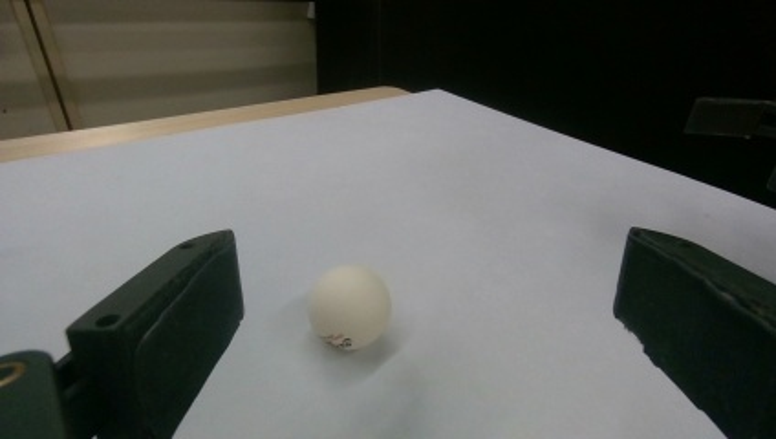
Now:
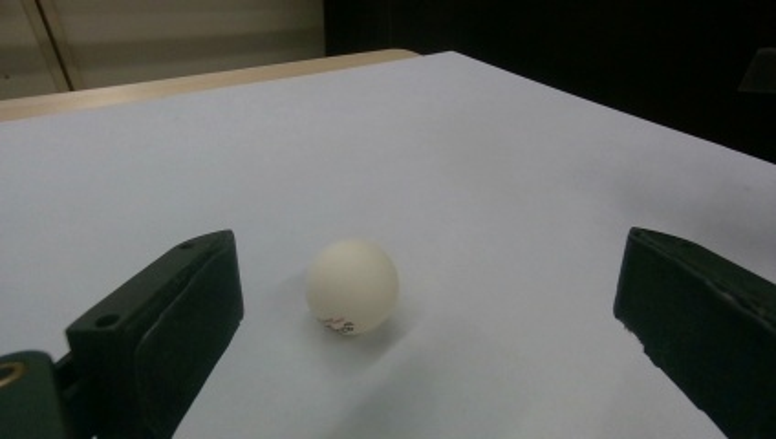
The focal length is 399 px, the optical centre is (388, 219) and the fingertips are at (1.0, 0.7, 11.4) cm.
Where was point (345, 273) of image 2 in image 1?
[344, 294]
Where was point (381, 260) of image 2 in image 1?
[376, 283]
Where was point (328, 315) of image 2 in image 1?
[329, 332]
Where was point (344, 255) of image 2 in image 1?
[343, 278]
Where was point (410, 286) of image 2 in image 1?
[403, 307]
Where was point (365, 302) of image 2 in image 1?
[362, 319]
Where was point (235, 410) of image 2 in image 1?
[244, 418]
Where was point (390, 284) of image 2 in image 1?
[385, 304]
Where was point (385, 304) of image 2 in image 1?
[380, 321]
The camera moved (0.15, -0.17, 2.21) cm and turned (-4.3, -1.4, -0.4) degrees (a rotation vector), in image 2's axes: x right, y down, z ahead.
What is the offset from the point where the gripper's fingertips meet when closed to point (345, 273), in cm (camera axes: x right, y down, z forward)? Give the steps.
Match in image 1: (344, 294)
Lens distortion: small
Without the rotation = (344, 294) rotated by (4.3, 1.4, 0.4) degrees = (354, 263)
Disparity in y = 263 - 273 = -10 px
Pixels from centre = 263 - 219 = 44 px
Depth = (focal length * move down - pixels from centre * move ahead) / disparity = (399 * (-0.17) - 44 * 2.21) / (-10) = (-67.83 - 97.24) / (-10) = -165.07 / (-10) = 16.5 cm
Right of the camera = (x - centre x) * depth / focal length = (345 - 388) * 16.5 / 399 = -1.8 cm
Down from the camera = (y - centre y) * depth / focal length = (273 - 219) * 16.5 / 399 = 2.2 cm
From the fingertips = (right, down, depth) - fingertips = (-1.8, 2.2, 16.5) - (1.0, 0.7, 11.4) = (-2.8, 1.5, 5.1) cm
Between the fingers? no
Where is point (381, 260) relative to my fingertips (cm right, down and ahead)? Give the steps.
Match in image 1: (376, 283)
Lens distortion: small
Without the rotation = (376, 283) rotated by (4.3, 1.4, 0.4) degrees = (385, 253)
Disparity in y = 253 - 260 = -7 px, too small to triangulate
Depth by eye: about 16.4 cm
Right of the camera = (x - centre x) * depth / focal length = (381 - 388) * 16.4 / 399 = -0.3 cm
Down from the camera = (y - centre y) * depth / focal length = (260 - 219) * 16.4 / 399 = 1.7 cm
From the fingertips = (right, down, depth) - fingertips = (-0.3, 1.7, 16.4) - (1.0, 0.7, 11.4) = (-1.3, 1.0, 5.0) cm
Between the fingers? no
